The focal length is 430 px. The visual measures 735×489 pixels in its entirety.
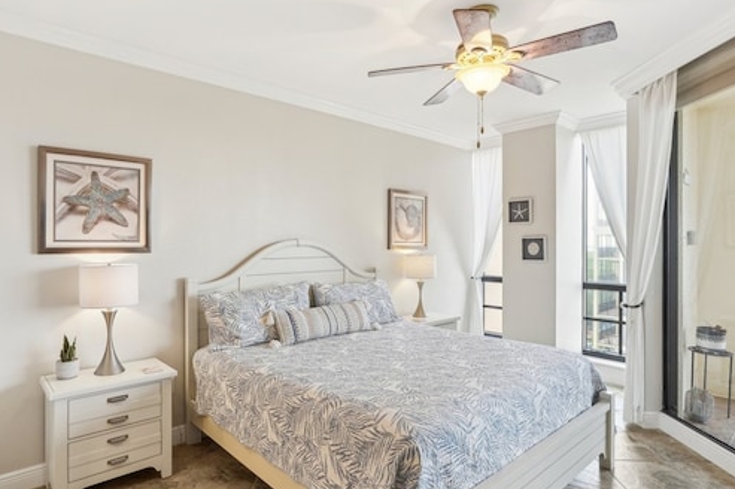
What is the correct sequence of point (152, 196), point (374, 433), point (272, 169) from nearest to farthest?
point (374, 433), point (152, 196), point (272, 169)

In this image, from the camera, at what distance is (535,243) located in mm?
4726

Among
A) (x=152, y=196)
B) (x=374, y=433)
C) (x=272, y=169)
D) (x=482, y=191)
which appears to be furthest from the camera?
(x=482, y=191)

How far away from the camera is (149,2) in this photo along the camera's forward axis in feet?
7.58

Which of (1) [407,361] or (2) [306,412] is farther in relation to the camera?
(1) [407,361]

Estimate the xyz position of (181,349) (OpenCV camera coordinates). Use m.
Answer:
(-1.36, 0.76, 3.04)

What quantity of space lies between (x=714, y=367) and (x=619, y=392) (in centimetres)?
135

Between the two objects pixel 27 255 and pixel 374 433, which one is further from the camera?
pixel 27 255

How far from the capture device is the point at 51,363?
2.48 m

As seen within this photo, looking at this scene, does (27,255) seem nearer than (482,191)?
Yes

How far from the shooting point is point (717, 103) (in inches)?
122

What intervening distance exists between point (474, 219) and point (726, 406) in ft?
10.7

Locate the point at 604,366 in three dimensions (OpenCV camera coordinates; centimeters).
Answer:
(247, 128, 463)

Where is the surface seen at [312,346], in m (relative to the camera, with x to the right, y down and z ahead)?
(-0.38, 0.69, 2.89)

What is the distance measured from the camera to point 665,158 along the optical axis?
336cm

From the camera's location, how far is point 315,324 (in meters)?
3.08

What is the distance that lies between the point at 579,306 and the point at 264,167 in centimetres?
373

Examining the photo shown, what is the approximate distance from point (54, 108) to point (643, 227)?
14.0 ft

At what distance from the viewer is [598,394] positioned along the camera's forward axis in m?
2.75

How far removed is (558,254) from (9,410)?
4.69 m

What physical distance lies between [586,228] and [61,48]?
505 centimetres

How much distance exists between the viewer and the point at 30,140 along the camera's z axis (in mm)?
2444

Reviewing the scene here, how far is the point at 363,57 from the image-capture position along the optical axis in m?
3.05
